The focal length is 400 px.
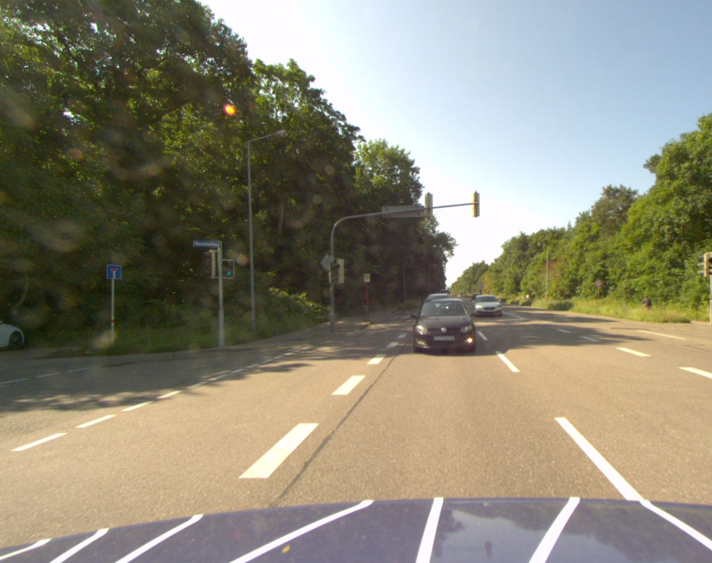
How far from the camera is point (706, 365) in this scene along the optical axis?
735 cm

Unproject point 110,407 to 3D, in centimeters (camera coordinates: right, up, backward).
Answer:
(-369, -199, -715)

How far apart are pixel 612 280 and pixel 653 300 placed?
15898 mm

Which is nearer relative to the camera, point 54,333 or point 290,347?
point 290,347

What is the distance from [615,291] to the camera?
37.3m

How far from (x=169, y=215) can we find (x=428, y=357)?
16.9 metres

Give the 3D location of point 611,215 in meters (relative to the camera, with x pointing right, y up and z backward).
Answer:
(28.60, 7.47, -40.32)

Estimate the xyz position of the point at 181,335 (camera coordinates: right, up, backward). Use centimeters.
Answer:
(-639, -213, -1717)

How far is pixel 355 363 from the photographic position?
406 inches

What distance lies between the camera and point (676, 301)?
2464 cm

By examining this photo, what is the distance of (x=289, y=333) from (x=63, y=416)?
45.6 feet

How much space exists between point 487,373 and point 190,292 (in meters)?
20.4

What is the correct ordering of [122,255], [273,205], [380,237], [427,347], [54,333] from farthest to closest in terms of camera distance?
[380,237] → [273,205] → [122,255] → [54,333] → [427,347]

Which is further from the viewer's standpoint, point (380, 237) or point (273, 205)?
point (380, 237)

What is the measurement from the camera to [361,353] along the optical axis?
11.9 meters

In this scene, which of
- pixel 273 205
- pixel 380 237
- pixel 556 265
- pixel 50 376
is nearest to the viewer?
pixel 50 376

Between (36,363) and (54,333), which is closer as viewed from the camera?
(36,363)

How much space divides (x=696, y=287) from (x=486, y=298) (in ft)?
46.7

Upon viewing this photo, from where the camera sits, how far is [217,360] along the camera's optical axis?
12.5 m

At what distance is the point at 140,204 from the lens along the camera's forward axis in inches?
776

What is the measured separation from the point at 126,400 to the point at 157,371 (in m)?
3.41

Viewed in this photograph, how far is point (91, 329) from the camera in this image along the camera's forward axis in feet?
62.1

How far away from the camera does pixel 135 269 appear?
23.7m
